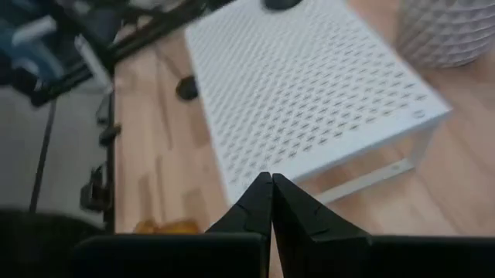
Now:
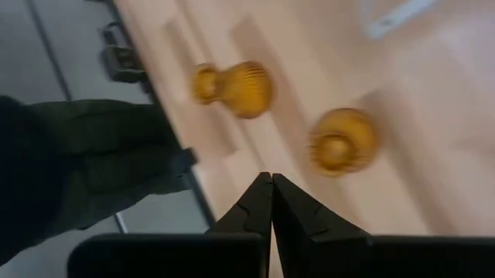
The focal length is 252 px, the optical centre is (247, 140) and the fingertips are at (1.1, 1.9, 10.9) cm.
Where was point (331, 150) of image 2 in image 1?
out of view
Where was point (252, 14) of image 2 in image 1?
[201, 187]
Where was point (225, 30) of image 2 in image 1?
[181, 192]
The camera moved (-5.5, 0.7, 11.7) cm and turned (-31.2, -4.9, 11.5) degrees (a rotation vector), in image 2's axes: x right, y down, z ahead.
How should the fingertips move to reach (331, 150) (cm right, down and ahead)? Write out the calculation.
Match in image 1: out of view, so can't triangulate
Depth by eye: about 22.0 cm
Right of the camera = (x - centre x) * depth / focal length = (331 - 247) * 22.0 / 252 = 7.3 cm
Down from the camera = (y - centre y) * depth / focal length = (150 - 140) * 22.0 / 252 = 0.9 cm
From the fingertips = (right, down, depth) - fingertips = (7.3, 0.9, 22.0) - (1.1, 1.9, 10.9) = (6.2, -1.0, 11.1) cm
Is that point where the fingertips would close? no
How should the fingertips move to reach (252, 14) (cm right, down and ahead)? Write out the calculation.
Match in image 1: (201, 187)
Lens distortion: small
With the camera's turn undone = (201, 187) rotated by (31.2, 4.9, -11.5) degrees = (218, 53)
Shift in y = 53 - 14 = 39 px
Pixels from centre = 53 - 140 = -87 px
Depth = (focal length * move down - pixels from centre * move ahead) / shift = (252 * 0.7 - (-87) * 11.7) / 39 = (176.4 - (-1017.9)) / 39 = 1194.3 / 39 = 30.6 cm
Right of the camera = (x - centre x) * depth / focal length = (252 - 247) * 30.6 / 252 = 0.6 cm
Down from the camera = (y - centre y) * depth / focal length = (14 - 140) * 30.6 / 252 = -15.3 cm
From the fingertips = (right, down, depth) - fingertips = (0.6, -15.3, 30.6) - (1.1, 1.9, 10.9) = (-0.5, -17.2, 19.7) cm
Is that point where the fingertips would close? no
